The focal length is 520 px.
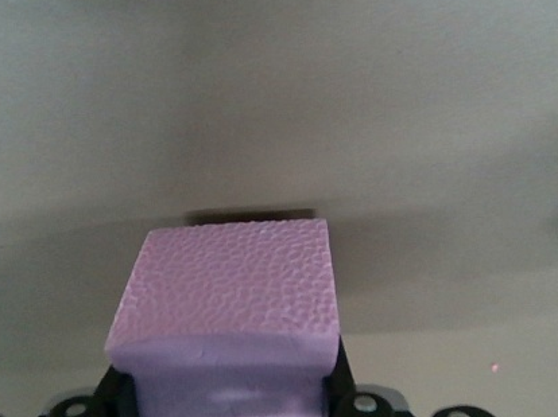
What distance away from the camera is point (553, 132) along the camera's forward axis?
16.6cm

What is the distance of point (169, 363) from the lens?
0.423 feet

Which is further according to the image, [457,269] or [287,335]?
[457,269]

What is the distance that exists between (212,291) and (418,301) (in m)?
0.096

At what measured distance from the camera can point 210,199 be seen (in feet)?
0.602

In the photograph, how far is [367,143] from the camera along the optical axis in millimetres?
170

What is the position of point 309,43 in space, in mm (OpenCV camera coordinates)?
(9, -50, 154)

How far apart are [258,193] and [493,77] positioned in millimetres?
84

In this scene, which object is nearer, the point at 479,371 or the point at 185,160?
the point at 185,160

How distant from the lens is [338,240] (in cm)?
19.0

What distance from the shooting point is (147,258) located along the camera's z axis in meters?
0.159

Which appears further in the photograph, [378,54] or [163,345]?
[378,54]

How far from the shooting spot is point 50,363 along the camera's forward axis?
0.229 metres

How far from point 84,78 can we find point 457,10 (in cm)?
11.6

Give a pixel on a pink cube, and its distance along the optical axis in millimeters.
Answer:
(231, 297), 137 millimeters

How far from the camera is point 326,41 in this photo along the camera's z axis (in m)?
0.153

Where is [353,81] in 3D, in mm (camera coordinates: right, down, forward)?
(23, -40, 159)

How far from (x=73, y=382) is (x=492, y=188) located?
19.2cm
